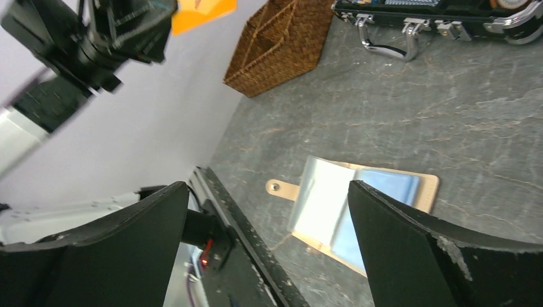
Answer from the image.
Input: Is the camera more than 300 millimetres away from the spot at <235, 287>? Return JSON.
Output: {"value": true}
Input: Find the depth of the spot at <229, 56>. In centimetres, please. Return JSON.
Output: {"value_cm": 76.2}
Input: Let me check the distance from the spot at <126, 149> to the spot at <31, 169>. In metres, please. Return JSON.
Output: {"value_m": 0.208}
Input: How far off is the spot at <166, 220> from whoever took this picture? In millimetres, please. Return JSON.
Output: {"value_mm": 117}
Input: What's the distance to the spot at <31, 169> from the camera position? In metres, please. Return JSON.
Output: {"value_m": 0.648}
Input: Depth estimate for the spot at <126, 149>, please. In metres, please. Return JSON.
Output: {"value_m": 0.725}
